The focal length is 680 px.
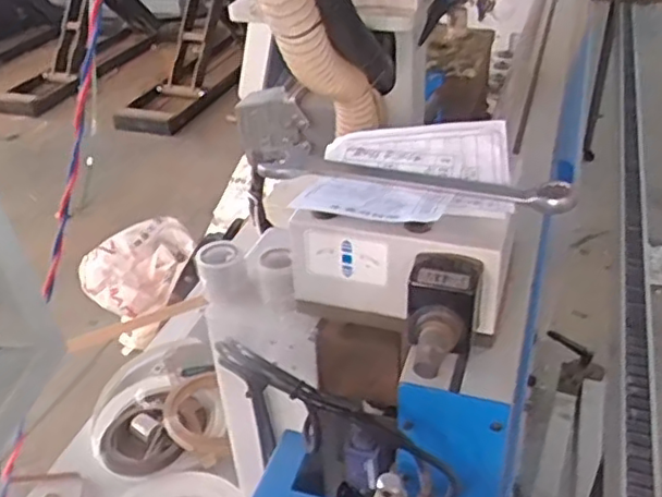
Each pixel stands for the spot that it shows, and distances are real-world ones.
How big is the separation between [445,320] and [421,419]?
8.4 cm

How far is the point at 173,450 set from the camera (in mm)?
1110

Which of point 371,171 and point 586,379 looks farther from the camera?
point 586,379

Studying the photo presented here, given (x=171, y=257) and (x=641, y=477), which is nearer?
(x=641, y=477)

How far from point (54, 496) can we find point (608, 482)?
830 mm

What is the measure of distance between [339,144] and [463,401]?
24.4cm

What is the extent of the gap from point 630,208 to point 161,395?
2.806 ft

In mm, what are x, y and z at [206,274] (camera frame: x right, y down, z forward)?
(-109, 22, 600)

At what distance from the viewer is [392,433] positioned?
46.2 cm

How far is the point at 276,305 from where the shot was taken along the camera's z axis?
59.6cm

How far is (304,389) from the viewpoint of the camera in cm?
45.8

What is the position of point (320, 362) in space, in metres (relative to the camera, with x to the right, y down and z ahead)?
(-0.009, 0.099, 0.596)

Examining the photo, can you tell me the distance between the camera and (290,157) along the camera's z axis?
57.3 centimetres

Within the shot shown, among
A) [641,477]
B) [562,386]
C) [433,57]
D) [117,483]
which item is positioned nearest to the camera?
[641,477]

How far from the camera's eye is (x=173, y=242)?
2.161 metres

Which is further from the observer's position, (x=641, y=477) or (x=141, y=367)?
(x=141, y=367)

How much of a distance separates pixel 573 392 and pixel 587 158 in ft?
5.121

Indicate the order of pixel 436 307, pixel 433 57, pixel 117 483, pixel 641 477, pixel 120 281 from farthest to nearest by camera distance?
pixel 120 281, pixel 117 483, pixel 433 57, pixel 641 477, pixel 436 307

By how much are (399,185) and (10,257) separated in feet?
0.909

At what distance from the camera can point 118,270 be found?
2.103m

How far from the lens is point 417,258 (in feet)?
1.582

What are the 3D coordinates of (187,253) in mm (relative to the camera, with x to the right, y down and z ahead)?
(-444, 15, 2139)

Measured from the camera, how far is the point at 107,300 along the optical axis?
6.740 ft
